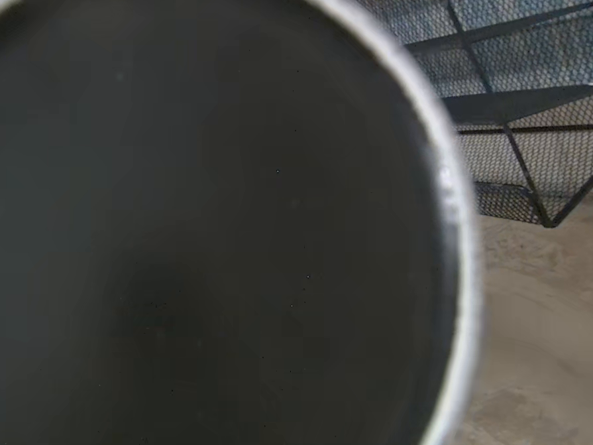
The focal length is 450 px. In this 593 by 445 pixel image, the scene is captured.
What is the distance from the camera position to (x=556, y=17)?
495mm

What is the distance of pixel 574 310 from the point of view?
1.545ft

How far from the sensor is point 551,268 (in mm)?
521

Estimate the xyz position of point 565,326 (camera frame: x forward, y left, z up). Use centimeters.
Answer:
(46.2, -22.0, -8.7)

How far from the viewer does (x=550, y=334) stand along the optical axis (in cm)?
46.3

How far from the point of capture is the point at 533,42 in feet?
1.716

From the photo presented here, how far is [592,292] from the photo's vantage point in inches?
18.87

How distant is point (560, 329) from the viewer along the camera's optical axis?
461mm

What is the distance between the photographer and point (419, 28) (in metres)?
0.603

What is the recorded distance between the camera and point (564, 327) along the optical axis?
461 mm

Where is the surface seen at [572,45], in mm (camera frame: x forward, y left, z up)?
(498, -230, 144)
